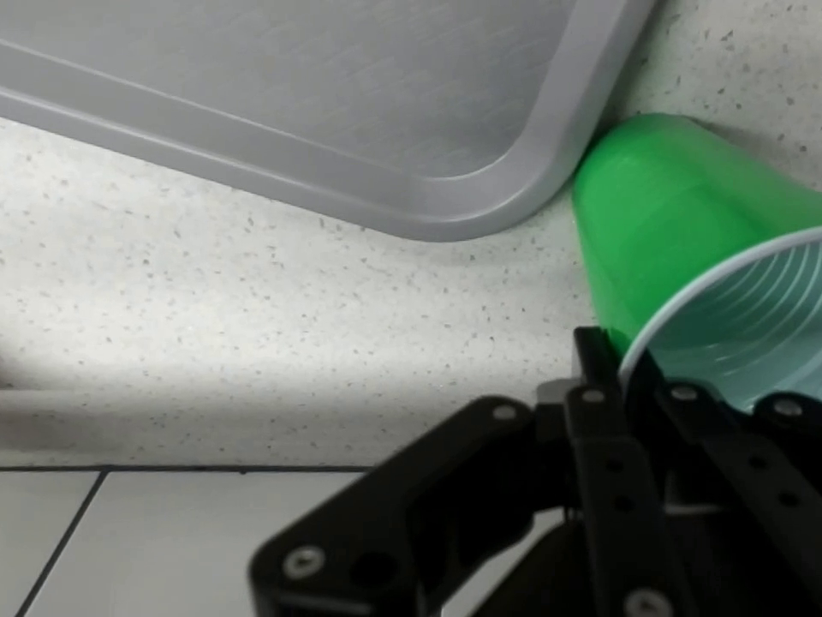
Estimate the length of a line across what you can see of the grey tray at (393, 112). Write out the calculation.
Real size ≈ 20.4 cm
Opposite edges: (16, 120), (596, 120)
Size in pixels = 596 − 16 = 580 px
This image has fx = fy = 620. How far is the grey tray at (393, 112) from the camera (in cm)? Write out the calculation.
Distance from the camera = focal length × real size ÷ size in pixels = 620 × 20.4 ÷ 580 = 21.8 cm
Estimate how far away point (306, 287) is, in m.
0.29
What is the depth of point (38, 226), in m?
0.27
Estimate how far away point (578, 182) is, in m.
0.23
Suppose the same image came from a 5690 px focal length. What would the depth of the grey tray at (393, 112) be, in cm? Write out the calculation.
Distance from the camera = focal length × real size ÷ size in pixels = 5690 × 20.4 ÷ 580 = 200.1 cm
